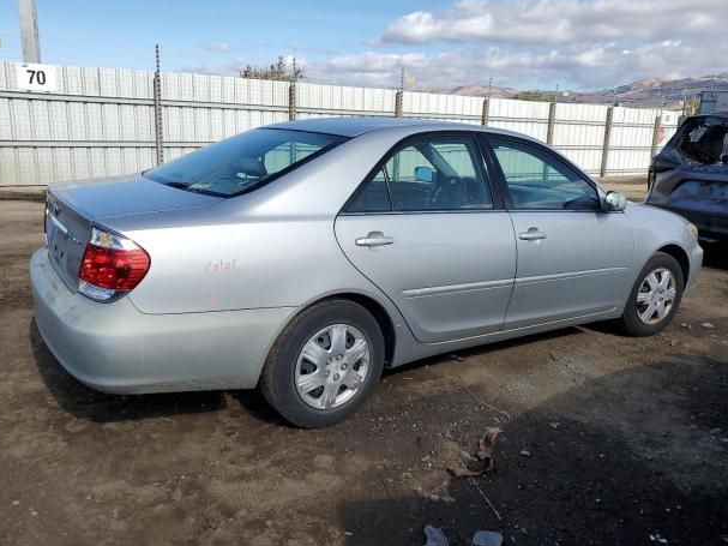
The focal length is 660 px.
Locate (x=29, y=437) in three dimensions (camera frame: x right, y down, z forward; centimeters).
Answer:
(-165, 81, 326)

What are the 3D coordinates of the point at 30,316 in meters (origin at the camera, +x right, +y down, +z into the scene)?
(-2.50, 0.32, 4.97)

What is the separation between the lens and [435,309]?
3.76 m

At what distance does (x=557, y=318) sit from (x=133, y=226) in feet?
9.35

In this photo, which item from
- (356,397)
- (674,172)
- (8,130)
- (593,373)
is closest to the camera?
(356,397)

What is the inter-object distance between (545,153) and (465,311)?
1301 mm

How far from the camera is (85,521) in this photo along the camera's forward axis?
8.69ft

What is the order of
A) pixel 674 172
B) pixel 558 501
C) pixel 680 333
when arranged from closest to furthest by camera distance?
pixel 558 501, pixel 680 333, pixel 674 172

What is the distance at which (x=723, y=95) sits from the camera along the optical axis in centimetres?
1975

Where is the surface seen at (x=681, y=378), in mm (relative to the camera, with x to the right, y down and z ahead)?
(2100, 697, 4379)

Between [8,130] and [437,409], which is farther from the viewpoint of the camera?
[8,130]

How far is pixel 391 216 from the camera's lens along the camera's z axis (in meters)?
3.53

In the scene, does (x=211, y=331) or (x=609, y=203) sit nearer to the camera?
(x=211, y=331)

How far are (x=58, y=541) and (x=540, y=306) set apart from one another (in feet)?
9.94

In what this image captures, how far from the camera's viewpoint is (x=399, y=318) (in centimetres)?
361

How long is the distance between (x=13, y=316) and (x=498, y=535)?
399 centimetres

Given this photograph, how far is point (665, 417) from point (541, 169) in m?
1.71

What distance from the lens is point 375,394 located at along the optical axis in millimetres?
3951

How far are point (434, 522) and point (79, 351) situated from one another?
1703 mm

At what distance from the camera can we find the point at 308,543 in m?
2.59

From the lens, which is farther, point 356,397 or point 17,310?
point 17,310

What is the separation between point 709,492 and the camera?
3.02 m

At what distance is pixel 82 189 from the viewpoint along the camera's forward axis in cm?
361
